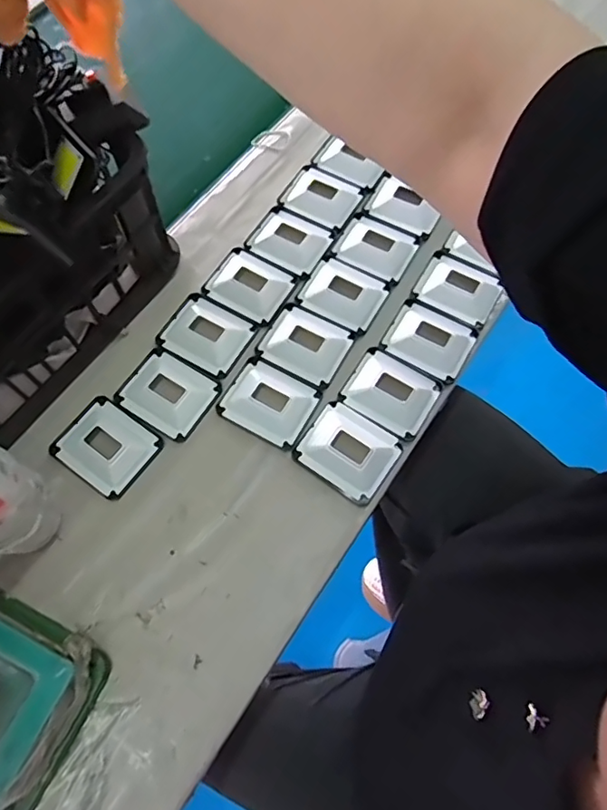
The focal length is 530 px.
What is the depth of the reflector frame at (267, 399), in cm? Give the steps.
Endpoints: (230, 386), (304, 427)
Real span ≈ 7.6 cm
Span in pixels = √((304 - 230)² + (427 - 386)²) = 85 px
Depth = focal length × real span / span in pixels = 530 × 7.6 / 85 = 47.4 cm
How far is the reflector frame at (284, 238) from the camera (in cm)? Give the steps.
Endpoints: (260, 224), (320, 258)
Real span ≈ 7.2 cm
Span in pixels = √((320 - 260)² + (258 - 224)²) = 69 px
Depth = focal length × real span / span in pixels = 530 × 7.2 / 69 = 55.3 cm
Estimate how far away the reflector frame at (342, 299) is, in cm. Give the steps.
Endpoints: (310, 278), (377, 311)
Real span ≈ 7.5 cm
Span in pixels = √((377 - 310)² + (311 - 278)²) = 75 px
Depth = focal length × real span / span in pixels = 530 × 7.5 / 75 = 53.0 cm
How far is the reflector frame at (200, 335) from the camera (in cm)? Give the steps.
Endpoints: (172, 318), (238, 356)
Real span ≈ 7.4 cm
Span in pixels = √((238 - 172)² + (356 - 318)²) = 76 px
Depth = focal length × real span / span in pixels = 530 × 7.4 / 76 = 51.6 cm
